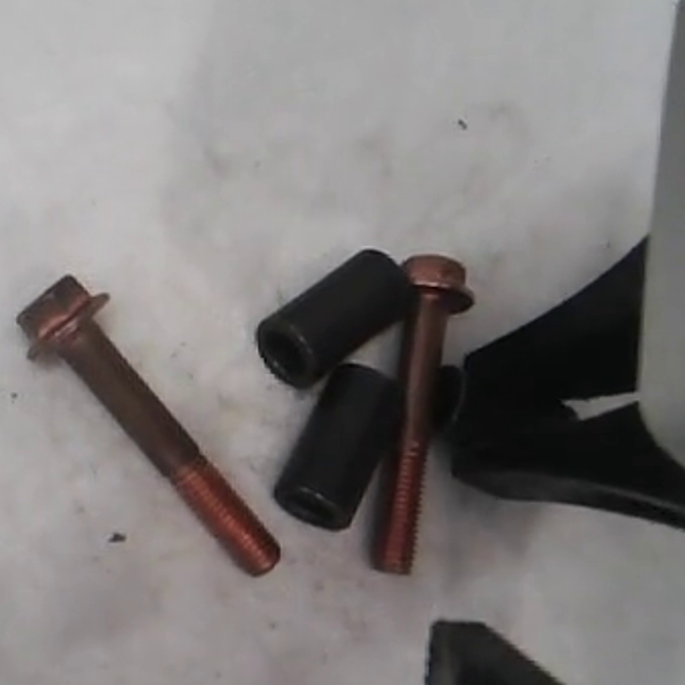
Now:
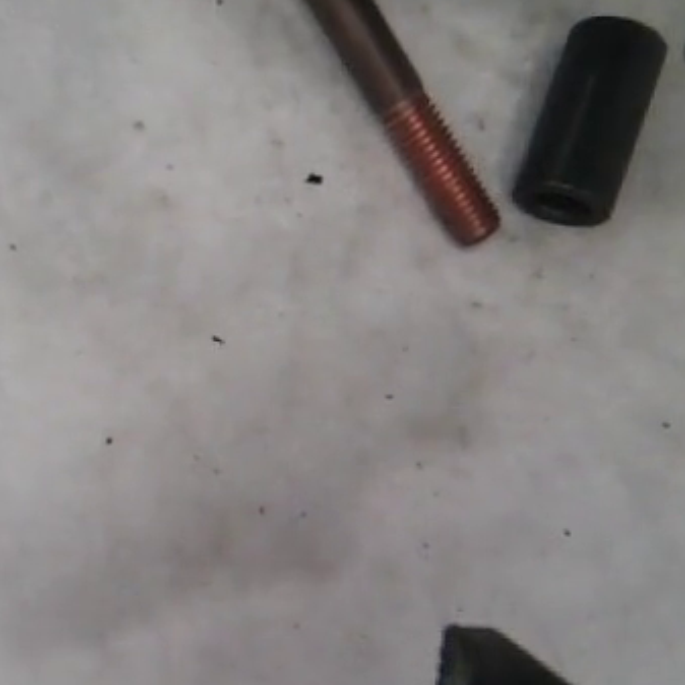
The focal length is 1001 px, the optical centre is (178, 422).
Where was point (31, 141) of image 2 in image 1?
out of view
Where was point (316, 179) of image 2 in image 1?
[119, 538]
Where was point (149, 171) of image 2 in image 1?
out of view
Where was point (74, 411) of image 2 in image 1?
out of view
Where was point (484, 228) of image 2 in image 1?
[270, 561]
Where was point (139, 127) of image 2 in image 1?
out of view
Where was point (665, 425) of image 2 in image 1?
out of view
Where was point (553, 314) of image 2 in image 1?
[337, 620]
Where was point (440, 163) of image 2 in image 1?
[223, 512]
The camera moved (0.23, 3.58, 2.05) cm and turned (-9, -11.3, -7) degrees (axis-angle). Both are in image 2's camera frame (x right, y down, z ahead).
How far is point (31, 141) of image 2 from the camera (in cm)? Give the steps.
Match in image 1: out of view, so can't triangulate
Estimated depth ≈ 17.1 cm
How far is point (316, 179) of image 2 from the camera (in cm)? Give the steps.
Match in image 1: (119, 538)
Lens distortion: small
Corrected for the turn = (119, 538) rotated by (9, 11.3, 7) degrees = (313, 384)
Disparity in y = 384 - 179 = 205 px
Pixels from centre = 384 - 422 = -38 px
Depth = (focal length · move down - pixels from centre · move ahead) / disparity = (1001 · 3.58 - (-38) · 2.05) / 205 = (3583.58 - (-77.9)) / 205 = 3661.48 / 205 = 17.9 cm
